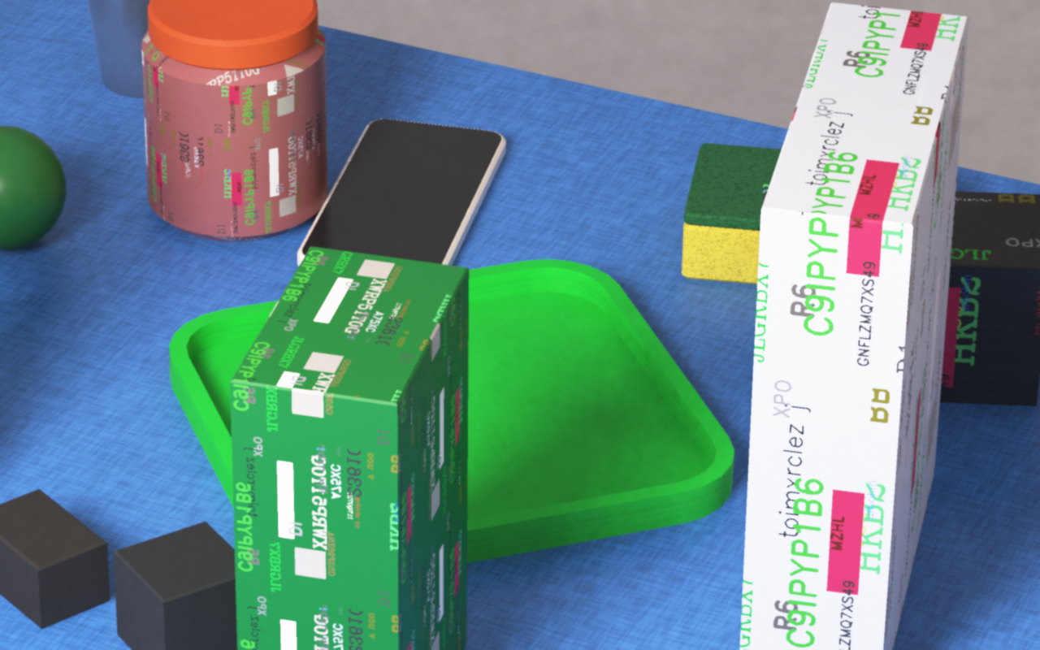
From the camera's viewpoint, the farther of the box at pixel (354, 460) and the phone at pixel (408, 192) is the phone.
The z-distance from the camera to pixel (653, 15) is 3.65 m.
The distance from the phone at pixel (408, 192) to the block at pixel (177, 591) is 0.39 m.
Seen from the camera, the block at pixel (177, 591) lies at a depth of 1.56 m.
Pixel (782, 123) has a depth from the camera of 3.48 m.
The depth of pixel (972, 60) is 3.58 m.
